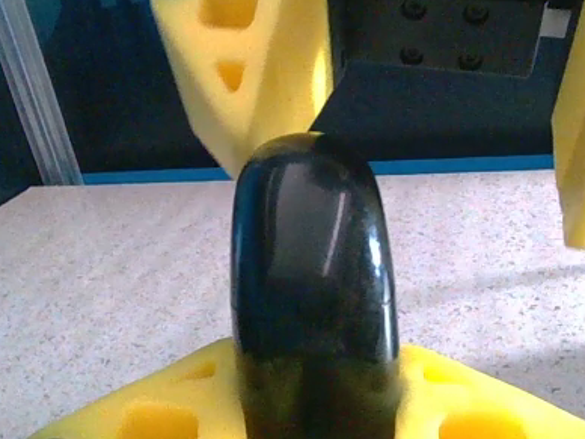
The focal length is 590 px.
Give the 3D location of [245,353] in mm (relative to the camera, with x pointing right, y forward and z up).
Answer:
(-5, 67, -15)

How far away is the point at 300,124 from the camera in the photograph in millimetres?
121

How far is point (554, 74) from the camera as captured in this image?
0.59 metres

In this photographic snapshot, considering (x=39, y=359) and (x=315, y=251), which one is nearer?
(x=315, y=251)

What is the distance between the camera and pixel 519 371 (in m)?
0.35

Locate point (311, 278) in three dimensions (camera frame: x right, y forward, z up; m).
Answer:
(0.002, 0.064, -0.006)

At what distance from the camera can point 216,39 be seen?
98 mm

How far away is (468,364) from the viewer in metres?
0.36

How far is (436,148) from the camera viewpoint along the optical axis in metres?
0.67

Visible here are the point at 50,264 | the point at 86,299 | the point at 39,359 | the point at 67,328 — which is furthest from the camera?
the point at 50,264

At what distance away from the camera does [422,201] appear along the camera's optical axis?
0.56 meters

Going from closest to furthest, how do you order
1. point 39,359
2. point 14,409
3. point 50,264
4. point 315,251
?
point 315,251, point 14,409, point 39,359, point 50,264

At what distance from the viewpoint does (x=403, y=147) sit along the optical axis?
0.68 metres

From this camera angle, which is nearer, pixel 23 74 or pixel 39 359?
pixel 39 359

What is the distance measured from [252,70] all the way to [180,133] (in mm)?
697

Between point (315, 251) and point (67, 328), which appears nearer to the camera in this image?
point (315, 251)

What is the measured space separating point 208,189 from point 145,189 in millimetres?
91

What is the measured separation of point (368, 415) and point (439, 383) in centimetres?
1.2

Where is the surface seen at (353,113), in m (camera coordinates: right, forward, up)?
(0.072, 0.678, 0.124)

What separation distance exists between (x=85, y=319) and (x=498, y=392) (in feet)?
1.52

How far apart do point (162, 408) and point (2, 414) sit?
39.1 centimetres

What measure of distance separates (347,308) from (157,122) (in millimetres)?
746

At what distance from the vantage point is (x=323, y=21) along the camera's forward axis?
0.13 meters
